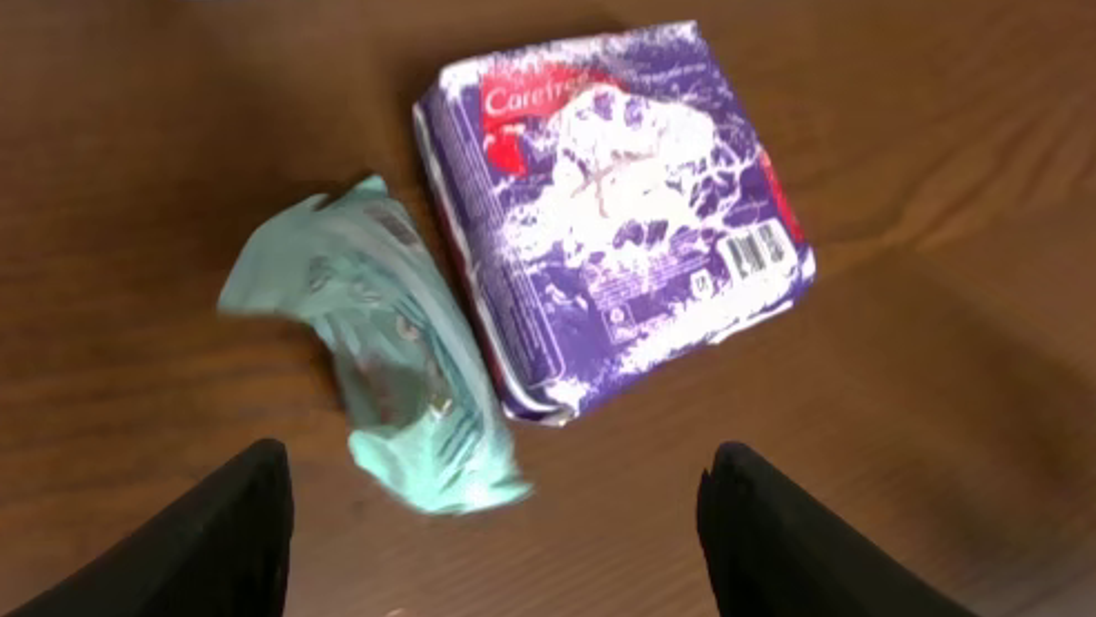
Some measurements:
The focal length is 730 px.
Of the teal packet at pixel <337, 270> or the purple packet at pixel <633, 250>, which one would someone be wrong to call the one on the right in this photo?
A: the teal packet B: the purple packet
A: the teal packet

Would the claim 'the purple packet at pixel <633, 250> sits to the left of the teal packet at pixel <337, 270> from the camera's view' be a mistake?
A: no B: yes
B: yes

